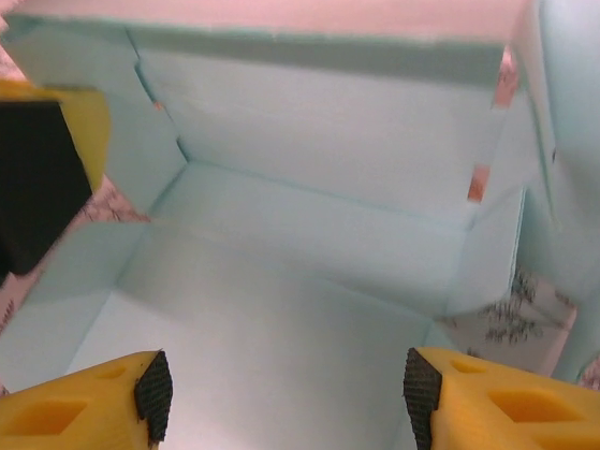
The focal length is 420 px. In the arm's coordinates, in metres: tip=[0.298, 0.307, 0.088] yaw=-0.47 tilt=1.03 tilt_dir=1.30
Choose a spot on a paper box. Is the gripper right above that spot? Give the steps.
Paper box: at (307, 124)
Where the gripper would land: (350, 407)
Error right in the picture ≈ 0.002 m
Error up in the picture ≈ 0.093 m
Picture right, in the arm's axes = (cos(yaw), sin(yaw)) = (cos(-0.47), sin(-0.47)) = (0.892, -0.453)
Picture up, in the arm's axes = (-sin(yaw), cos(yaw)) = (0.453, 0.892)
Move = error right × picture right + error up × picture up = 0.002 × (0.892, -0.453) + 0.093 × (0.453, 0.892) = (0.044, 0.082) m
Target = tip + move = (0.298, 0.307) + (0.044, 0.082) = (0.342, 0.389) m
Length of the move = √(0.044² + 0.082²) = 0.093 m
Lined up (within 0.02 m)? 0.093 ≥ 0.02, so no
